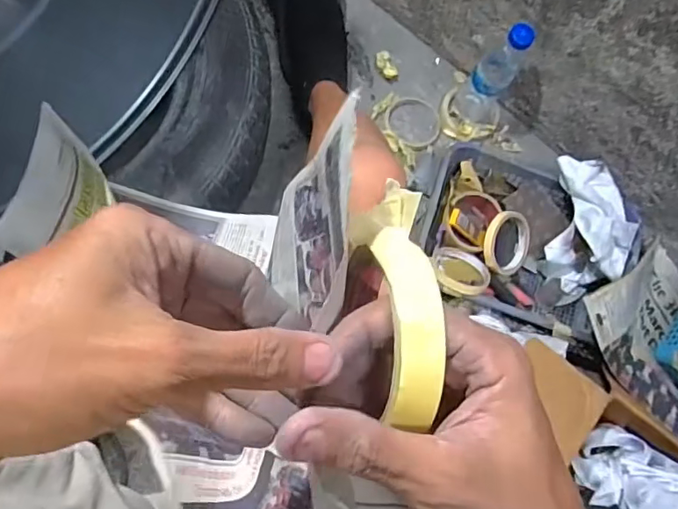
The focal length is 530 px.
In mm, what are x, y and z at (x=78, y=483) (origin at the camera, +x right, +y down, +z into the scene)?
(-183, 161, 371)

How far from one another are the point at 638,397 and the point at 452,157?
0.388m

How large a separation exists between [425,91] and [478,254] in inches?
11.14

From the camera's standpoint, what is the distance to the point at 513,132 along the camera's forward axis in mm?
850

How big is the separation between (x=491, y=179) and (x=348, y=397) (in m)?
0.616

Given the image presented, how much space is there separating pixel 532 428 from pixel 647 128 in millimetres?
641

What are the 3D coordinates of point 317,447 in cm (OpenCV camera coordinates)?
(-0.7, 6.6, 18.1)

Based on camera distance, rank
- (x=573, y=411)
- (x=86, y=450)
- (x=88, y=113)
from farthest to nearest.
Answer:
1. (x=88, y=113)
2. (x=573, y=411)
3. (x=86, y=450)

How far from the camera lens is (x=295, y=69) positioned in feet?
2.532

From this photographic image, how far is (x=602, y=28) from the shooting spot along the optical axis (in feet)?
2.076

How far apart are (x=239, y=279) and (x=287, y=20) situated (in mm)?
650

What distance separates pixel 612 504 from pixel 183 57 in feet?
2.492

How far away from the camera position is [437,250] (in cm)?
73.4

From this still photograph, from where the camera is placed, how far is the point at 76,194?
18.49 inches

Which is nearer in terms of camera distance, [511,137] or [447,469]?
[447,469]

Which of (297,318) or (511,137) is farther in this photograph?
(511,137)

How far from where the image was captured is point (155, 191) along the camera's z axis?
1.865 feet

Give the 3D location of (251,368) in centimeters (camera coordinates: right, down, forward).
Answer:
(-2.9, 3.7, 17.4)

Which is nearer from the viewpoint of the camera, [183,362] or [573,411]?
[183,362]

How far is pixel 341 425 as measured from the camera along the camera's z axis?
0.184 m

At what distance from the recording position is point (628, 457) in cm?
67.9

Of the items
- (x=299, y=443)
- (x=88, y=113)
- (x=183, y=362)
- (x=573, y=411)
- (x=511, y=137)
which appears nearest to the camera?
(x=183, y=362)

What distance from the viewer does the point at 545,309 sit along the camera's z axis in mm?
798
